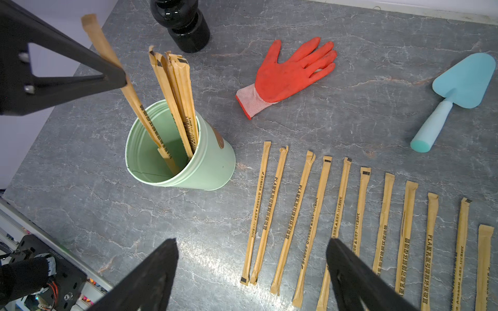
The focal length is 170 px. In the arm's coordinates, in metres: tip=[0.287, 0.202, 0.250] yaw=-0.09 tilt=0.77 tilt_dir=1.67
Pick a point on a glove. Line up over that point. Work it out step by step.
Glove: pixel (281, 79)
Going straight down, the gripper lands at: (273, 219)
Error right in the picture ≈ 0.024 m
Error up in the picture ≈ 0.261 m
Picture right, in the arm's axes = (cos(yaw), sin(yaw)) = (cos(-0.09), sin(-0.09)) = (0.996, -0.090)
Picture up, in the arm's axes = (-sin(yaw), cos(yaw)) = (0.090, 0.996)
Move = error right · picture right + error up · picture up = 0.024 · (0.996, -0.090) + 0.261 · (0.090, 0.996) = (0.047, 0.258) m
Target = tip + move = (0.287, 0.202) + (0.047, 0.258) = (0.334, 0.460) m
Distance to move = √(0.047² + 0.258²) = 0.262 m
Already lined up (within 0.02 m)? 0.262 ≥ 0.02, so no
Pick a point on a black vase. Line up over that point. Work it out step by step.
Black vase: pixel (177, 14)
Going straight down, the gripper lands at: (273, 219)
Error right in the picture ≈ -0.174 m
Error up in the picture ≈ 0.361 m
Picture right, in the arm's axes = (cos(yaw), sin(yaw)) = (cos(-0.09), sin(-0.09)) = (0.996, -0.090)
Picture up, in the arm's axes = (-sin(yaw), cos(yaw)) = (0.090, 0.996)
Move = error right · picture right + error up · picture up = -0.174 · (0.996, -0.090) + 0.361 · (0.090, 0.996) = (-0.141, 0.375) m
Target = tip + move = (0.287, 0.202) + (-0.141, 0.375) = (0.146, 0.577) m
Distance to move = √((-0.141)² + 0.375²) = 0.401 m
Already lined up (within 0.02 m)? 0.401 ≥ 0.02, so no
